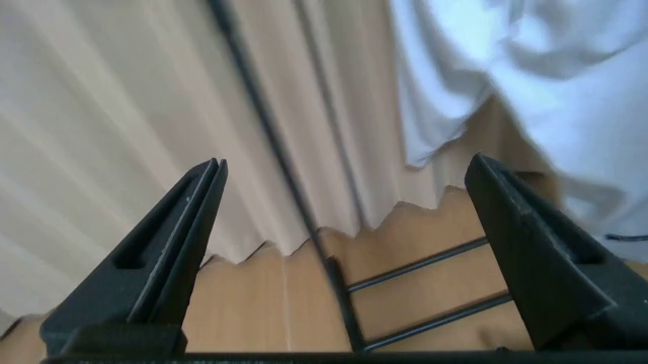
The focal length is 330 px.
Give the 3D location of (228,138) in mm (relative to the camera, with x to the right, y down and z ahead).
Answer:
(-211, -99, 757)

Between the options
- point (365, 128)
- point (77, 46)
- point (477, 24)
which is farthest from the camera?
point (365, 128)

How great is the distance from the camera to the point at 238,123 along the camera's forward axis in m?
0.749

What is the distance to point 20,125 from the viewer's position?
2.203 feet

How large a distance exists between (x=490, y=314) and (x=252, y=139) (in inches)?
27.90

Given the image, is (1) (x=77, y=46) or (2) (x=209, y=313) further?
(2) (x=209, y=313)

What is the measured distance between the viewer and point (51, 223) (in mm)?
850

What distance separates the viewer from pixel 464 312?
31.61 inches

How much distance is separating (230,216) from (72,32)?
1.762 feet

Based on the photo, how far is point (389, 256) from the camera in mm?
976

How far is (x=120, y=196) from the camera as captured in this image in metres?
0.831

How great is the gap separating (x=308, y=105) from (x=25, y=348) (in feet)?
4.216

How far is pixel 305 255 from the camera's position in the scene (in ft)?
3.482

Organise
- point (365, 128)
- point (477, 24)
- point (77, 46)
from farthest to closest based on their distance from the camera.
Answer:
point (365, 128) > point (77, 46) > point (477, 24)

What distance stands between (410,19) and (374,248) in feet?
2.287

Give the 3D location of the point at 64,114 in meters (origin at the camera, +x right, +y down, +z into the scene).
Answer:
(-0.537, -0.139, 0.686)

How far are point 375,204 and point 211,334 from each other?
0.612 meters

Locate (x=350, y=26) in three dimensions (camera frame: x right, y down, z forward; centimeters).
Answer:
(6.3, -31.8, 67.7)

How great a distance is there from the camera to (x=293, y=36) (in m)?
0.623

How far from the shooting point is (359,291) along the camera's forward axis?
925 millimetres

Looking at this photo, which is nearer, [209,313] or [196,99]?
[196,99]

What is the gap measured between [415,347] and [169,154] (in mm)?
746

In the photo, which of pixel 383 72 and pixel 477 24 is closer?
pixel 477 24
